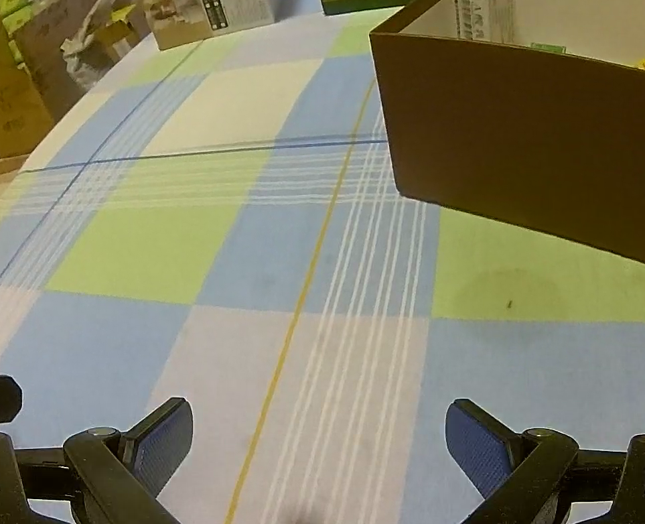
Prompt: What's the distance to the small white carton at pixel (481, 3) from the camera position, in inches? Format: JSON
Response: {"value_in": 11.5}

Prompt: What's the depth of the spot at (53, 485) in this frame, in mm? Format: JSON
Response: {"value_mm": 77}

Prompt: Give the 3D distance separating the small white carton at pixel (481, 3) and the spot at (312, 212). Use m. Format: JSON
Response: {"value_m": 0.188}

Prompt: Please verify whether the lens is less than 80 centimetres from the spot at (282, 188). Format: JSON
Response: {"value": true}

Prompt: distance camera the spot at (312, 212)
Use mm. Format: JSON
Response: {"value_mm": 352}

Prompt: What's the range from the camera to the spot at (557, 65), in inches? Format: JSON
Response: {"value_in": 8.3}

